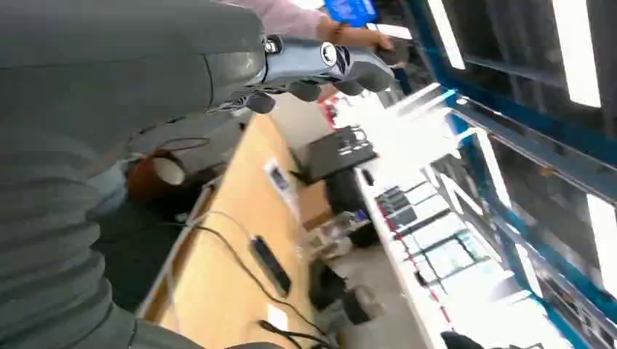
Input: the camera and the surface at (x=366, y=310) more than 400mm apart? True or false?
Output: True
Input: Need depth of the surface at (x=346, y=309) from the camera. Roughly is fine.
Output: Relative to the camera, the surface at (x=346, y=309) sits at a depth of 744mm.
